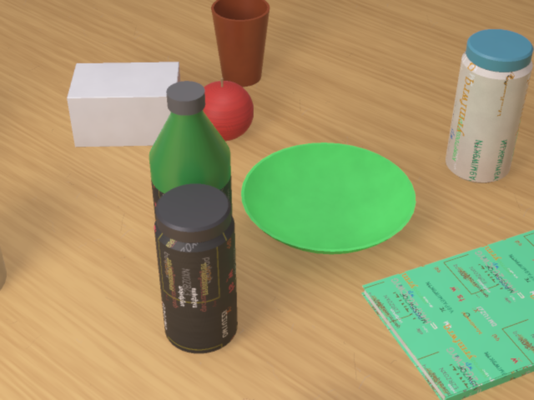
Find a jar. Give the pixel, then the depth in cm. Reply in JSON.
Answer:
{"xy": [489, 105], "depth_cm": 85.0}

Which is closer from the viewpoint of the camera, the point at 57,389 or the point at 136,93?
the point at 57,389

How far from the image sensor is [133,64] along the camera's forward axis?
0.979 meters

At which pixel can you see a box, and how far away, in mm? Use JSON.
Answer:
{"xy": [119, 102], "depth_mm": 932}

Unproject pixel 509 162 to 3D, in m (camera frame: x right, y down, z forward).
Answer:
(0.252, -0.039, 0.907)

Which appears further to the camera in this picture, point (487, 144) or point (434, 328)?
point (487, 144)

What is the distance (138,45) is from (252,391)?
588 millimetres

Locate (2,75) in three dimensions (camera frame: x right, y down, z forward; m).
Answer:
(-0.329, -0.155, 1.085)

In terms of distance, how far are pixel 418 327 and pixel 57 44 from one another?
0.649 m

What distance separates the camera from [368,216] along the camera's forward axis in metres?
0.869

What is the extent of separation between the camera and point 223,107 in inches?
36.72

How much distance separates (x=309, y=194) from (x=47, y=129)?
0.317 meters

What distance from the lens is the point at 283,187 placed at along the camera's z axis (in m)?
0.896

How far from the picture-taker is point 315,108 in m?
1.028

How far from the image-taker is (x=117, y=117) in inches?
37.14

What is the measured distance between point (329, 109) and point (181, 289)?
0.412 m

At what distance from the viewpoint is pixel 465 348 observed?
2.382ft

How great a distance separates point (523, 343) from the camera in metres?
0.730
